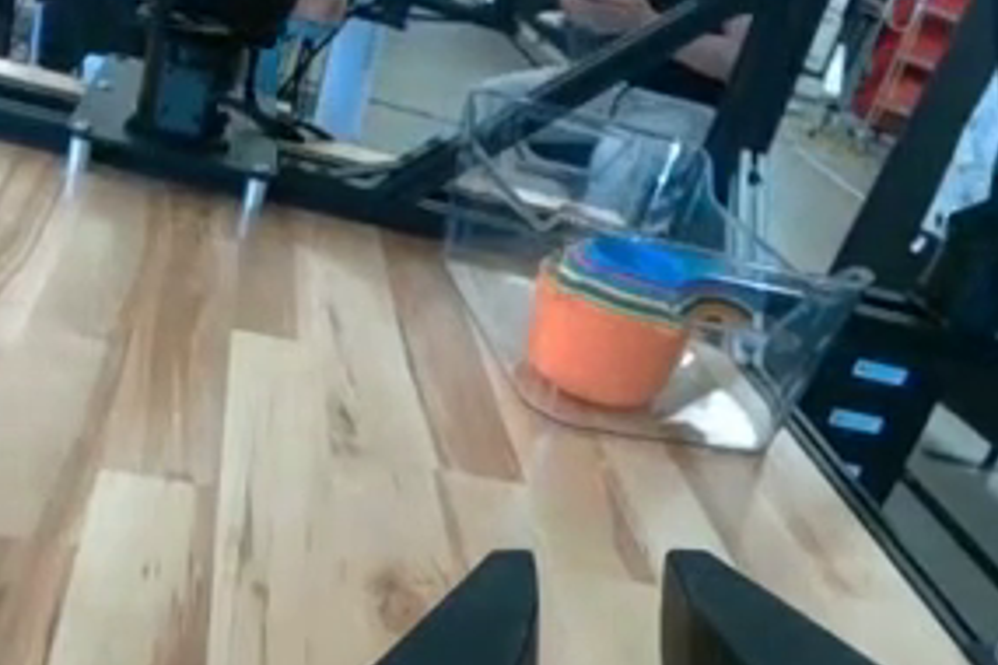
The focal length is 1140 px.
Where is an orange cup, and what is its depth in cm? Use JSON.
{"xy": [607, 351], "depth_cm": 56.3}
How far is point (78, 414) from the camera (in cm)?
44.3
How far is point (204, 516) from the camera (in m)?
0.409
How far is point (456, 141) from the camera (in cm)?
75.3
